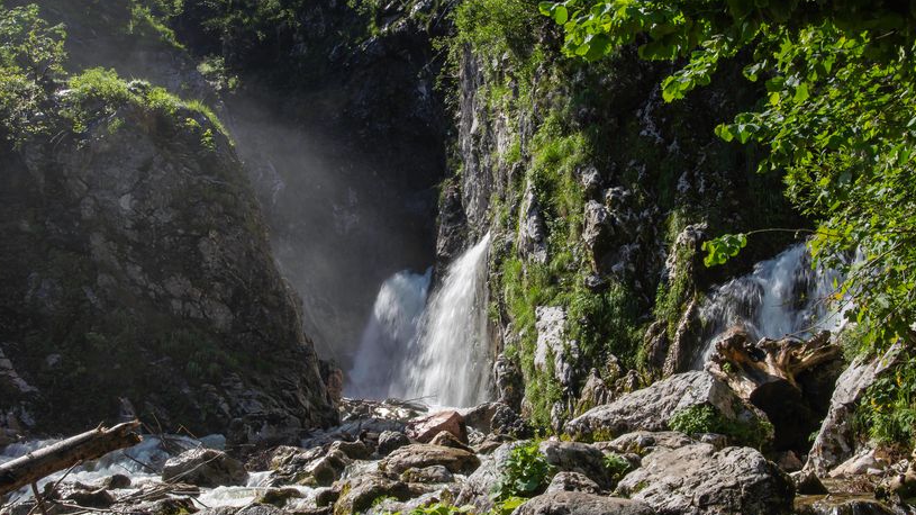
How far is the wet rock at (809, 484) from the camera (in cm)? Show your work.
Endpoints: (791, 475), (829, 492)
Real size: about 43.4 cm
Size in pixels = sqrt((829 - 791)^2 + (492 - 475)^2) = 42 px
Focal length: about 760 px
Distance = focal length * real size / size in pixels = 760 * 43.4 / 42 = 785.3 cm
